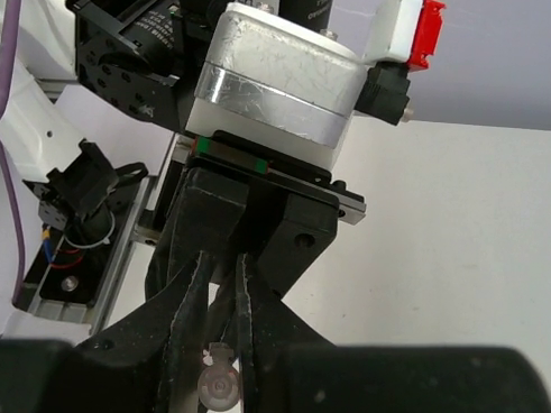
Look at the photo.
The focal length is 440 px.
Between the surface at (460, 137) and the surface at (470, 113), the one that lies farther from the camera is the surface at (470, 113).
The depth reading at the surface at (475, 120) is 75.4 centimeters.
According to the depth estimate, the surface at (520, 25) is 61.9 centimeters from the camera.
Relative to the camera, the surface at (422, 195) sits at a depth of 57.1 centimeters.
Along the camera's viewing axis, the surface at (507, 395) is 3.3 centimeters out.
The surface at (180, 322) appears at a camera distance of 8.7 centimeters.
